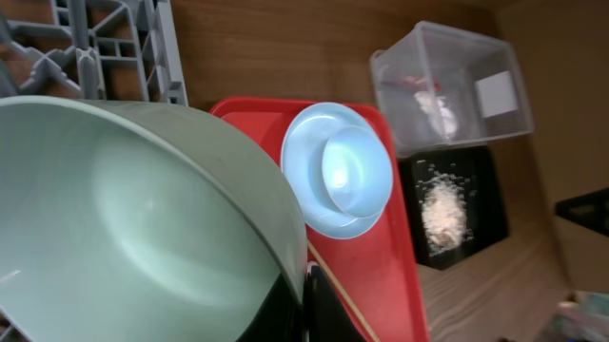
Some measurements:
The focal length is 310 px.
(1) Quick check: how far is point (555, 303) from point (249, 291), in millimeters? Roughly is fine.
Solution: 936 millimetres
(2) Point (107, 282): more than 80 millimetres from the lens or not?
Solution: yes
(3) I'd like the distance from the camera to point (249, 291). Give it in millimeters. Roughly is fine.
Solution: 139 millimetres
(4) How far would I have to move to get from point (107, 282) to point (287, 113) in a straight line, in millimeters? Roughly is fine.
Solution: 304 millimetres
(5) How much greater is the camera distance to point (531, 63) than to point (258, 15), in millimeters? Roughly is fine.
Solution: 393 millimetres
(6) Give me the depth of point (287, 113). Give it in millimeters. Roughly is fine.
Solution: 403 millimetres
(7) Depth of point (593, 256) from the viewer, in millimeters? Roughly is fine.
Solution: 787 millimetres
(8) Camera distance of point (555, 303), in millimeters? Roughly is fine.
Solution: 758 millimetres
